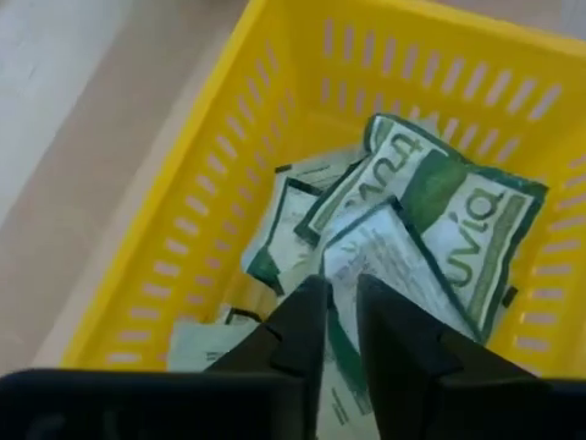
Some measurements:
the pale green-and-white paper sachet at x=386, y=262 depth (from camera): 4.5 in
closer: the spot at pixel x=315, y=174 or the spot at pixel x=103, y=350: the spot at pixel x=103, y=350
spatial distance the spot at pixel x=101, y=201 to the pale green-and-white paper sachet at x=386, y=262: 4.8 in
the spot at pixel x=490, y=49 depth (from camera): 4.4 in
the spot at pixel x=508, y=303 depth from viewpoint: 4.6 in
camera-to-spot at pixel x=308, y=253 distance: 5.0 in
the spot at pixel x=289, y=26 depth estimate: 5.1 in
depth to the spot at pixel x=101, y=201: 6.6 in
